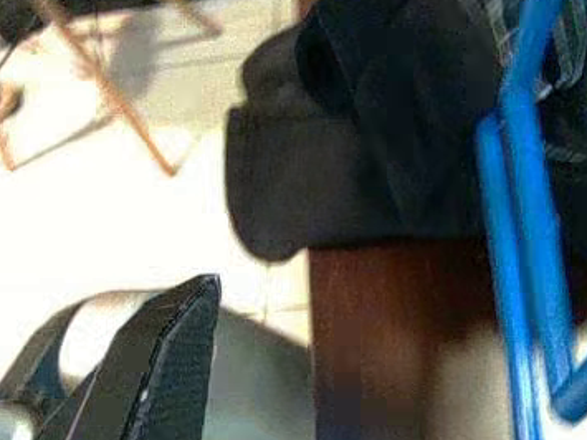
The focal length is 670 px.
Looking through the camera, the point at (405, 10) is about 0.235 m away.
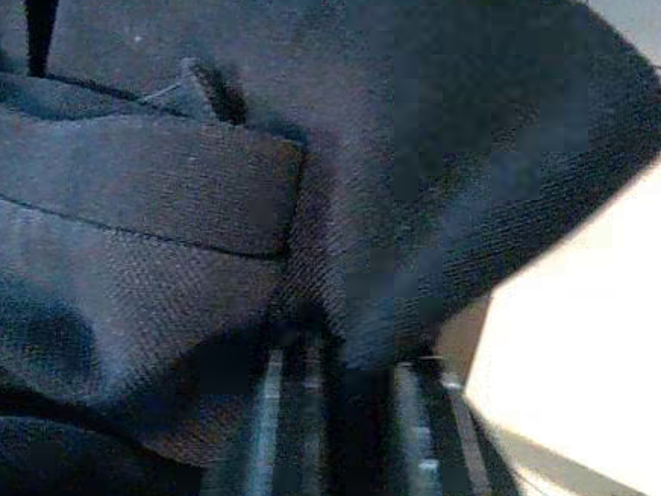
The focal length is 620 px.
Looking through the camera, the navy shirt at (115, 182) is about 0.094 m away.
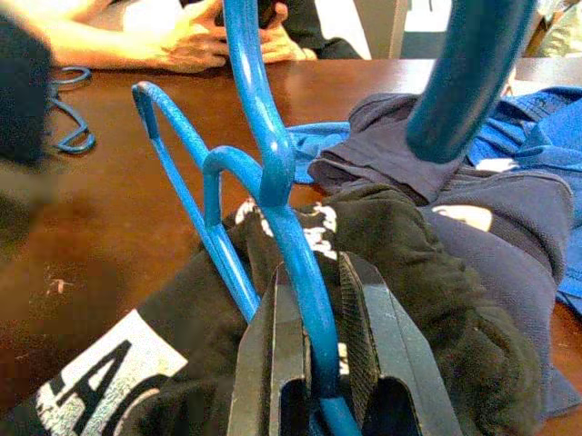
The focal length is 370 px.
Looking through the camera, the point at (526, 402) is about 0.140 m away.
